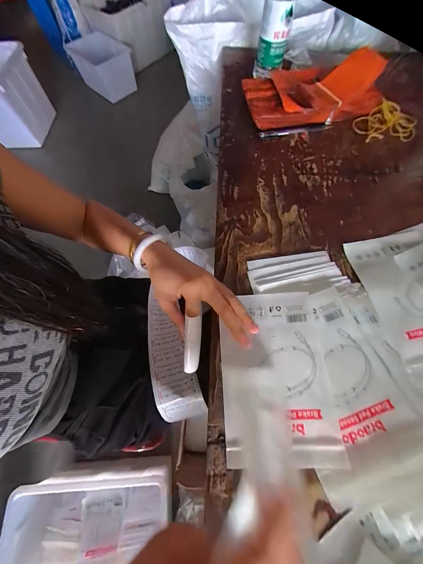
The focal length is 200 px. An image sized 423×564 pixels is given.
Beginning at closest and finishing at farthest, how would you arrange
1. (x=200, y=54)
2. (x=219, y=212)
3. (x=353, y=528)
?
(x=353, y=528) → (x=219, y=212) → (x=200, y=54)

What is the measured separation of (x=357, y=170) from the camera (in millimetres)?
381

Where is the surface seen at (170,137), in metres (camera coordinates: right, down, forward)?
(-0.208, -0.744, 1.032)

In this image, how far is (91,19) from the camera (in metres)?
1.514

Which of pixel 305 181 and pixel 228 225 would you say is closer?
pixel 228 225

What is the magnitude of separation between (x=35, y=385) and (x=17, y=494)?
30.57 inches

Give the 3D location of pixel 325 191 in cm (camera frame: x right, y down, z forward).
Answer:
(20.9, -16.5, 36.8)

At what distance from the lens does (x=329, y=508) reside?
0.708 ft

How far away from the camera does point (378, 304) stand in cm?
28.4

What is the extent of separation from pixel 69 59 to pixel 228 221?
8.124 feet

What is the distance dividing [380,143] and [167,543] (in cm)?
65.0

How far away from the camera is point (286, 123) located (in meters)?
0.425

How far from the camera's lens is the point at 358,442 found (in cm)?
22.5

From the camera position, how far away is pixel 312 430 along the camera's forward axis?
23.3 centimetres

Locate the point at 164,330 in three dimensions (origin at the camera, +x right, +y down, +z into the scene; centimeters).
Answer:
(-10.4, 10.8, 44.3)

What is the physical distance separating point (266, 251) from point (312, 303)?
106 mm

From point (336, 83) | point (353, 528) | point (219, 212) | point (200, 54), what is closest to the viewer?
point (353, 528)

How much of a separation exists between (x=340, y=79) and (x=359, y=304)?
46.5 cm

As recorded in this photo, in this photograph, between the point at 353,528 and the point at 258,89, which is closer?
the point at 353,528

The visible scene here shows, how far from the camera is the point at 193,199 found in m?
0.888

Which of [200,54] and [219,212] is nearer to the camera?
[219,212]

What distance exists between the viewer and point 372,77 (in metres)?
0.394

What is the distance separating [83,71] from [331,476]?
2728 mm
